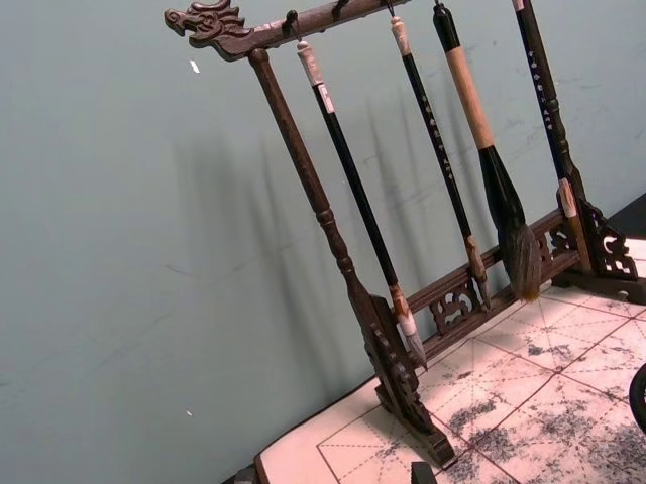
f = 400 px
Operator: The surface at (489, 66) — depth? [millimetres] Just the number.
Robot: 400
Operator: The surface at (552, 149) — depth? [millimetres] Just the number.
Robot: 307
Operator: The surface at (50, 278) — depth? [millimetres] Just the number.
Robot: 315
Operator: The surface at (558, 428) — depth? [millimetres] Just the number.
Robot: 221
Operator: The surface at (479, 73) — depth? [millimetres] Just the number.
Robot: 399
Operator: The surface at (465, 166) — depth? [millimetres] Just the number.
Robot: 390
